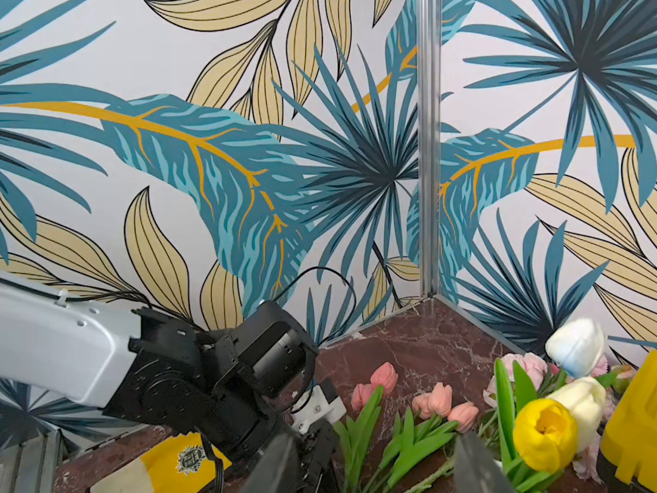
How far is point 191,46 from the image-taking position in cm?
59.1

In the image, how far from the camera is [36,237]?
23.49 inches

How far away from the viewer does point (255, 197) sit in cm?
71.0

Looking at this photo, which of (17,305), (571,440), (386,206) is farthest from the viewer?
(386,206)

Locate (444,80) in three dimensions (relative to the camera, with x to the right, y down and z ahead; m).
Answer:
(0.230, -0.305, 0.755)

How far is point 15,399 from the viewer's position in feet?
2.177

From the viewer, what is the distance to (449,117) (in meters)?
0.769

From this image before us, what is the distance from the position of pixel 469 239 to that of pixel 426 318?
179 millimetres

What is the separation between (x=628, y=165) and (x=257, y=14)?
0.571m

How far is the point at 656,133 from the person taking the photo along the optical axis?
1.499 feet

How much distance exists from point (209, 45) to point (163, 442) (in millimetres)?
539

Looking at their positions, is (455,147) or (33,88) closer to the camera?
(33,88)

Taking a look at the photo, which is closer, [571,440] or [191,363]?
[571,440]

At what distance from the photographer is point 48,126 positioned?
1.828 ft

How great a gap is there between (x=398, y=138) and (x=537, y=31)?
311 mm

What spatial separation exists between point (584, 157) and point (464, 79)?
0.265 m

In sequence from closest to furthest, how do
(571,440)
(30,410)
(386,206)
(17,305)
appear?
(571,440) < (17,305) < (30,410) < (386,206)

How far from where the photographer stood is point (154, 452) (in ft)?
2.004

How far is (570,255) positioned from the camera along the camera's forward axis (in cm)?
60.5

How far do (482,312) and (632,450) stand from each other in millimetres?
467

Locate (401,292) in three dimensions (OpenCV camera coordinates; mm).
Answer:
(176, 98, 942)

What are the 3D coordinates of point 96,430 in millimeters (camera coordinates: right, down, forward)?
(-377, 281, 731)
